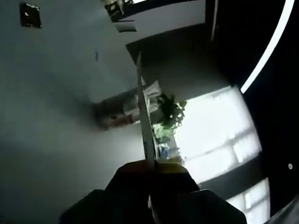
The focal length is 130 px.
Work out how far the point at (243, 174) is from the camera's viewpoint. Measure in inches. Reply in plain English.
Around 76.1 inches.
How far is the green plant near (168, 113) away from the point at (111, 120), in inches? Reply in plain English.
Straight line: 36.3 inches.
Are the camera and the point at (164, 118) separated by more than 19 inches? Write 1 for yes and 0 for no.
1
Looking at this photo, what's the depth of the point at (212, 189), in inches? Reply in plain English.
The camera is 79.6 inches from the point at (212, 189).
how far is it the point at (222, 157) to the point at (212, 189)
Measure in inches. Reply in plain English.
That's roughly 27.1 inches.
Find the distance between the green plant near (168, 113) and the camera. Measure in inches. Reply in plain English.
Approximately 47.6 inches.
